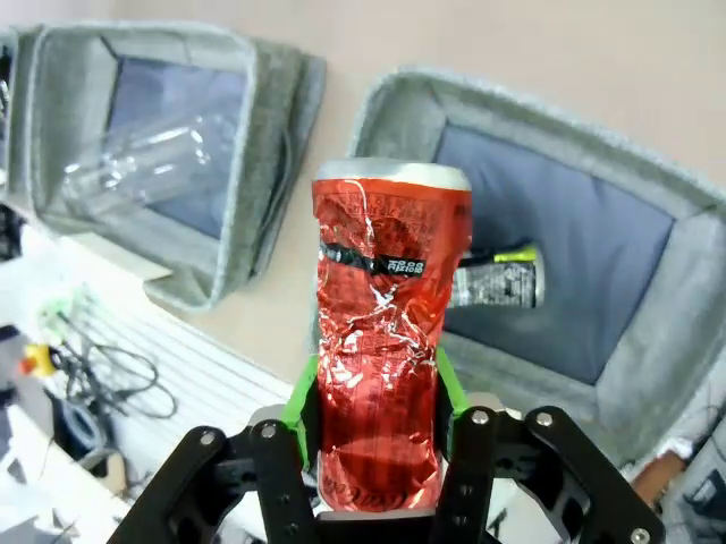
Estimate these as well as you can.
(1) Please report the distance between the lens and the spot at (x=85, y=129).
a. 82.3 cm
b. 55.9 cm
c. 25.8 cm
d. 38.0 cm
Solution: d. 38.0 cm
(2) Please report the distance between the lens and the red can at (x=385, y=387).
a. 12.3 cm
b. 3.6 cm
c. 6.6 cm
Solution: a. 12.3 cm
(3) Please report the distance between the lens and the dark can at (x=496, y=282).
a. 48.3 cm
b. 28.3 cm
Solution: b. 28.3 cm
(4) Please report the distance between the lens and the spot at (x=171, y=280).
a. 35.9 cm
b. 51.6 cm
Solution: a. 35.9 cm
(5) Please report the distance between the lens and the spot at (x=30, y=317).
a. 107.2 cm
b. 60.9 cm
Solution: b. 60.9 cm
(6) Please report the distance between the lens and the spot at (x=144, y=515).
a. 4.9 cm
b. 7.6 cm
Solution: b. 7.6 cm
